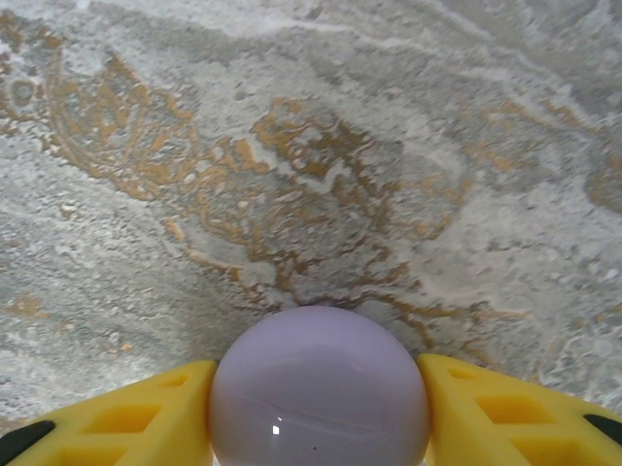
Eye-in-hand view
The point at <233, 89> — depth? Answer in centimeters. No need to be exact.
8 centimeters
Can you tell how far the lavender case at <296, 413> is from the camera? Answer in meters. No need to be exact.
0.08 meters
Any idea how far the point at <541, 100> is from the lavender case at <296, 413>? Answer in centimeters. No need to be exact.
8 centimeters
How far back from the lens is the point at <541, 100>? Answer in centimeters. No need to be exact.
8 centimeters
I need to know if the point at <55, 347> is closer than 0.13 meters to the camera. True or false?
true
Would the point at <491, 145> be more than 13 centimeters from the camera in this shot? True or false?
false
